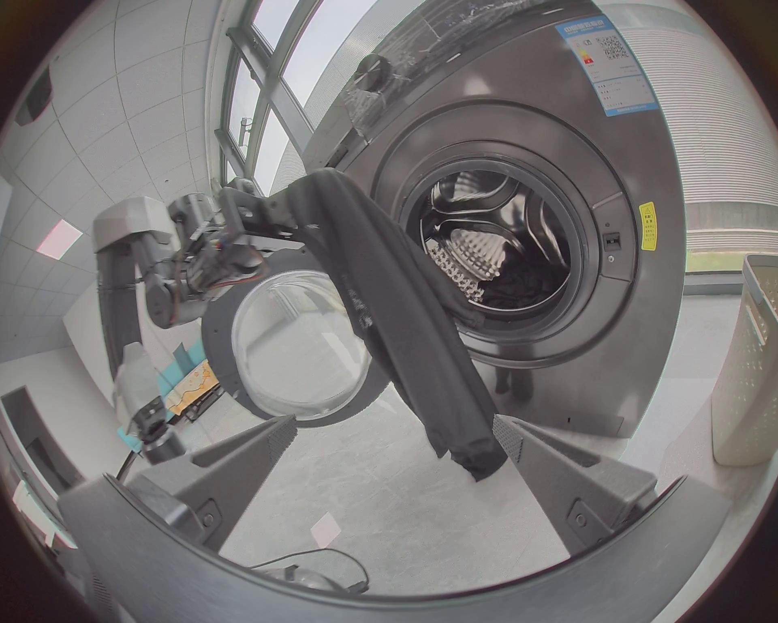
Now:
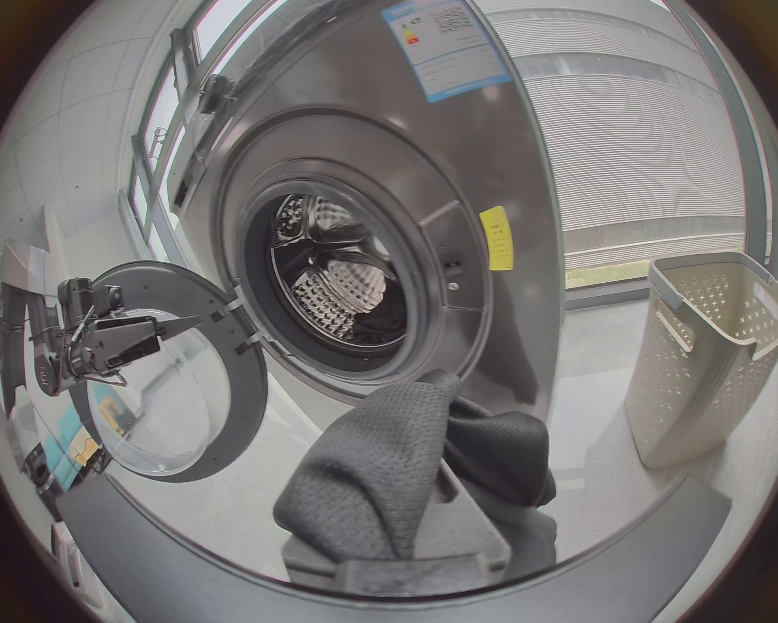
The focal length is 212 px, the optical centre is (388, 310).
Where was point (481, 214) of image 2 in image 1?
[640, 206]
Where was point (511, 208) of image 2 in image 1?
[657, 205]
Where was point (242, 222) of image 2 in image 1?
[409, 192]
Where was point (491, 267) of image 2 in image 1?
[642, 247]
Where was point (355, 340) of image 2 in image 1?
[490, 305]
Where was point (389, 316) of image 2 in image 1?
[523, 284]
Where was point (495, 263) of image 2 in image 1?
[645, 244]
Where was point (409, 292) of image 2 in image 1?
[577, 260]
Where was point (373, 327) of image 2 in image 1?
[507, 293]
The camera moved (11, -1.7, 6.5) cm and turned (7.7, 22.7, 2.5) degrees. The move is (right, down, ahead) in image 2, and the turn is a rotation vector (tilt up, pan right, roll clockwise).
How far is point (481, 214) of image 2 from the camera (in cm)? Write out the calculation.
In image 1: (640, 206)
Lens distortion: too large to triangulate
Depth ≈ 15.4 cm
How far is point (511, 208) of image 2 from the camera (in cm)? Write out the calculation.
In image 1: (657, 205)
Lens distortion: too large to triangulate
Depth ≈ 14.3 cm
